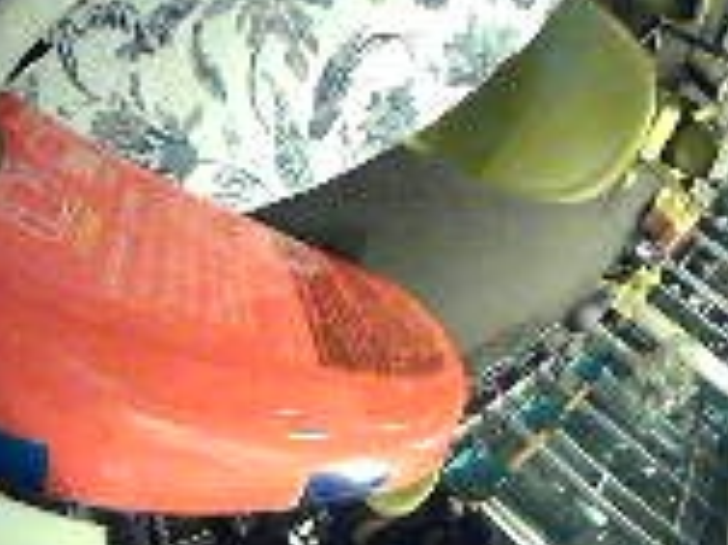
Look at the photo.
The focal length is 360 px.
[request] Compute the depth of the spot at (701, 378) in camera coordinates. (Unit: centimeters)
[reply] The depth is 343.8 centimeters.
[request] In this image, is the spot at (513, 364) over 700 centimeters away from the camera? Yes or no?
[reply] No
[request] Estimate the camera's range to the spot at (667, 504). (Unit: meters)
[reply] 2.883 meters, roughly.
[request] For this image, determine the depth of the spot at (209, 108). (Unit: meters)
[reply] About 0.271 meters from the camera.
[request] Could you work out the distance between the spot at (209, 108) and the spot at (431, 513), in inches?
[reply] They're about 58.3 inches apart.
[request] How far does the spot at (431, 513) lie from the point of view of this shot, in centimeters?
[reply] 125.4 centimeters, roughly.
